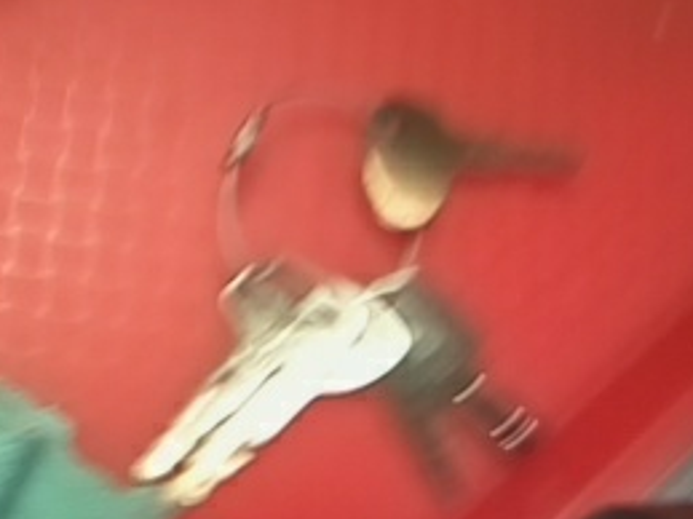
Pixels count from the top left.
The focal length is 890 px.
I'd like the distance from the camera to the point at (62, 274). 179 millimeters
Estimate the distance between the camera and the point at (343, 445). 188 millimeters
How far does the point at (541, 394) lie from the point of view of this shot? 200 millimeters
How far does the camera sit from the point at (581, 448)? 195 millimeters
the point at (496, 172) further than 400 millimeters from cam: no
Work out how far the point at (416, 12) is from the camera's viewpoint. 211 millimeters
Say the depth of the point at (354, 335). 190 millimeters
